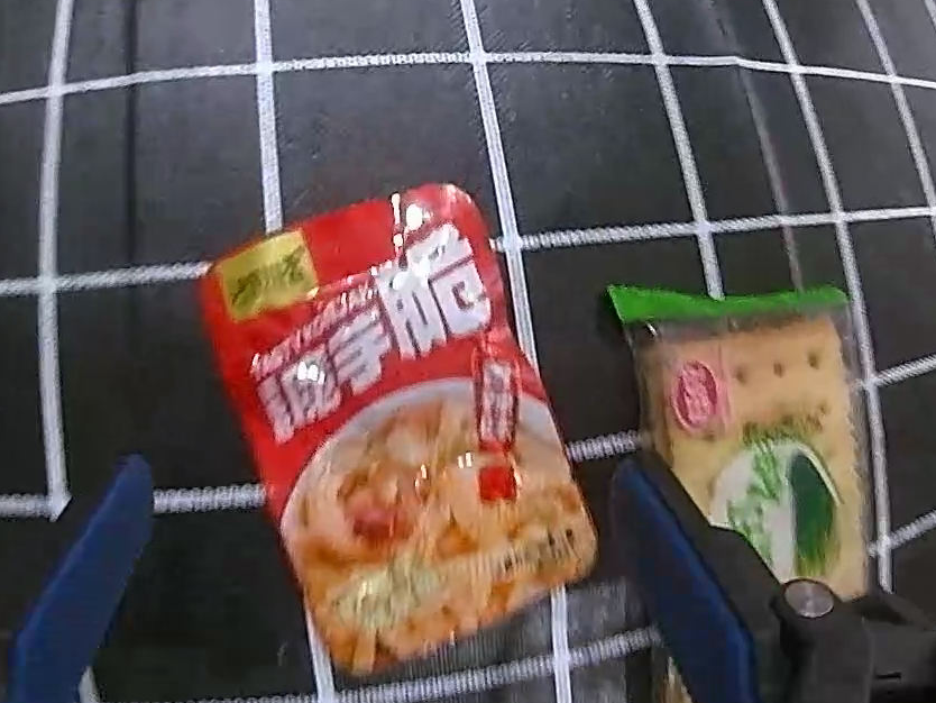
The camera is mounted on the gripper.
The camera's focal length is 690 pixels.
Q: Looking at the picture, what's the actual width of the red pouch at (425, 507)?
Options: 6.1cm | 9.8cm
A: 6.1cm
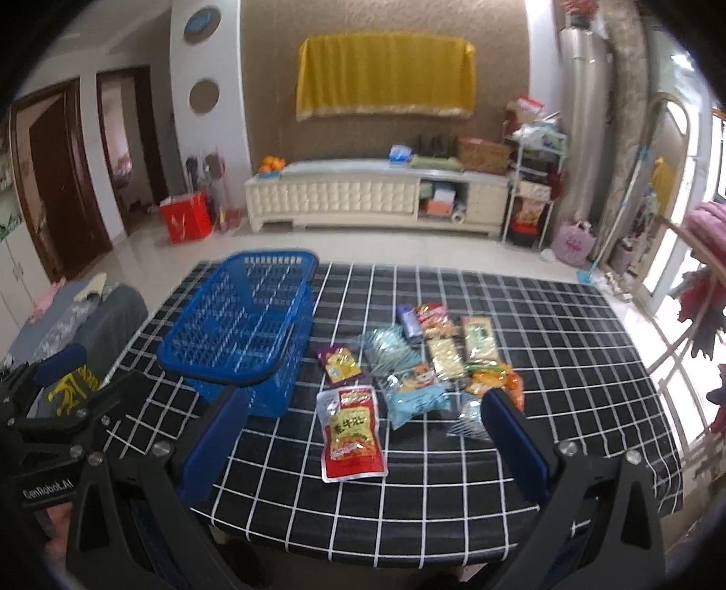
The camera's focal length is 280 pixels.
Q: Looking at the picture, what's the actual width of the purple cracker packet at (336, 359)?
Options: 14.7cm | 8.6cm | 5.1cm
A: 5.1cm
